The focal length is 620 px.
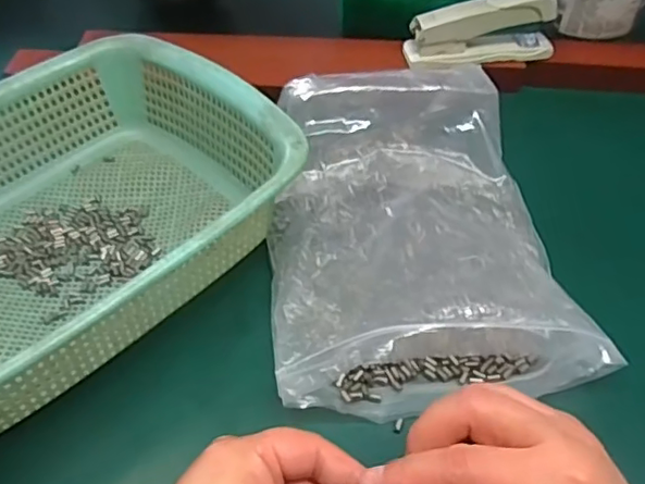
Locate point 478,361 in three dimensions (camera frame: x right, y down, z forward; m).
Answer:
(0.091, 0.071, 0.373)

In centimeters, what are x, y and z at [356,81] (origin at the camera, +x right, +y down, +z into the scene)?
(2.4, -11.8, 46.8)

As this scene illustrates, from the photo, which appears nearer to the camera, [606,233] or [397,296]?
[397,296]

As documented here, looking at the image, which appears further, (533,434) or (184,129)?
(184,129)

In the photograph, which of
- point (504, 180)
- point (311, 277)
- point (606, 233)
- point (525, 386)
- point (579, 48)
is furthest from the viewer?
point (606, 233)

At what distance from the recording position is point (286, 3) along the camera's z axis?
4.757 feet

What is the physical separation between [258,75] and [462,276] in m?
0.271

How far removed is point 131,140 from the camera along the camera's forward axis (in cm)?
49.6

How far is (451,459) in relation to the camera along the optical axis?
10.12 inches

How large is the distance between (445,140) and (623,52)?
0.817ft

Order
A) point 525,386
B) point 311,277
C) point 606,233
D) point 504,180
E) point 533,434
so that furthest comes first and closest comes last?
point 606,233, point 504,180, point 311,277, point 525,386, point 533,434

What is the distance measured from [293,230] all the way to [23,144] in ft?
0.717

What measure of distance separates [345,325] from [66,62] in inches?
11.28

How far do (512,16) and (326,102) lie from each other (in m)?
0.193

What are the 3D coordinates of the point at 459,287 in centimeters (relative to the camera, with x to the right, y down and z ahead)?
(8.8, 3.0, 40.8)

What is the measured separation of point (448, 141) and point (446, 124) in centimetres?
1.3

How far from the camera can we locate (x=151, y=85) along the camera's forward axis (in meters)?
0.477

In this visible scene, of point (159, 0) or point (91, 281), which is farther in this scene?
point (159, 0)

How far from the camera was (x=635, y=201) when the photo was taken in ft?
2.242

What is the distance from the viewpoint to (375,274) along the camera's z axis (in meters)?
0.413

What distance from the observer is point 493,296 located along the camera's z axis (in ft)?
1.311

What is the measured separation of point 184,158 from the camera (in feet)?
1.571

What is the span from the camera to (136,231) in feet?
1.451
